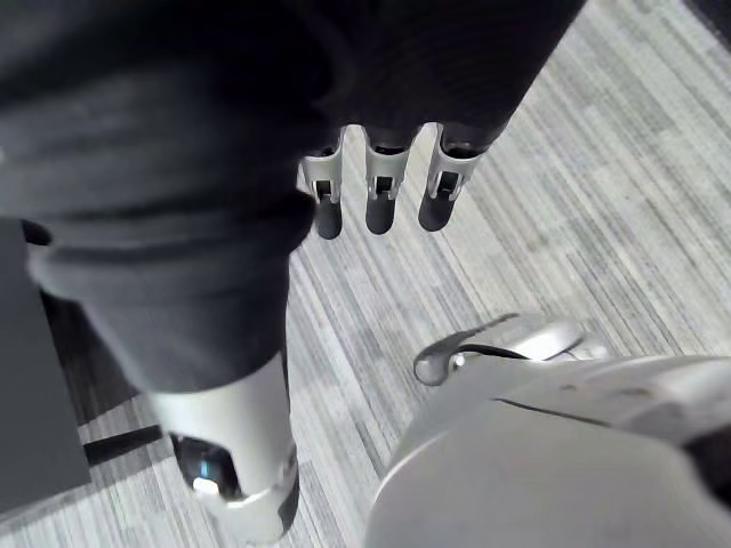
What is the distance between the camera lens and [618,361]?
0.669ft

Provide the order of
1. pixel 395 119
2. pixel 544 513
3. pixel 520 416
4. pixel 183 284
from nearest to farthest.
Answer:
pixel 183 284, pixel 395 119, pixel 544 513, pixel 520 416

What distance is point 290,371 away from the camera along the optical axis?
687 mm

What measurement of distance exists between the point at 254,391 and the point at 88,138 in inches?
2.14

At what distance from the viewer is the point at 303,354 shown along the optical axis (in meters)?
0.685

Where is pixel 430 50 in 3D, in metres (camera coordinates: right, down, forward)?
(0.014, -0.043, 0.063)

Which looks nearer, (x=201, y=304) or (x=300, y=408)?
(x=201, y=304)

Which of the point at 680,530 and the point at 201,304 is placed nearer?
the point at 201,304

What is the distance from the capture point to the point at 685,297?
53.1cm

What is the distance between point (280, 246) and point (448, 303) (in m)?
0.589

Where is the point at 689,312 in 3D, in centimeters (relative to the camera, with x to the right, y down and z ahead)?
(51.8, 4.0, 52.7)

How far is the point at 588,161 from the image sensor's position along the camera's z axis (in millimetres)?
598

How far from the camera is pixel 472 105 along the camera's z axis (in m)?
0.082

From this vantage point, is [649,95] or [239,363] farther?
[649,95]

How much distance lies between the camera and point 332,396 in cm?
65.7

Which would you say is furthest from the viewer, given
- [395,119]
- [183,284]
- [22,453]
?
[22,453]

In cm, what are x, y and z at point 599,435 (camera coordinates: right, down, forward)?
(10.2, 6.2, 14.3)

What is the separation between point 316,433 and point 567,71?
82.1 cm

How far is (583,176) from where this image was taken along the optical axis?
23.49 inches

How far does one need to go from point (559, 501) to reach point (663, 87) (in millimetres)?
771

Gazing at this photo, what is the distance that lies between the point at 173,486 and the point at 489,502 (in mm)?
793

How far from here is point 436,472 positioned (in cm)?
17.4
